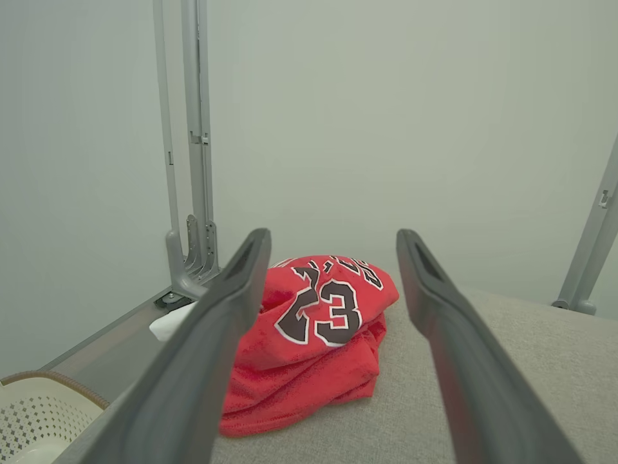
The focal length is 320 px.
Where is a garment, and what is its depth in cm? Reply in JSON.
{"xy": [305, 368], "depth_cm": 26.6}
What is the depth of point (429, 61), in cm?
66.8
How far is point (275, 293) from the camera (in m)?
0.266
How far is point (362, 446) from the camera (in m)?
0.251
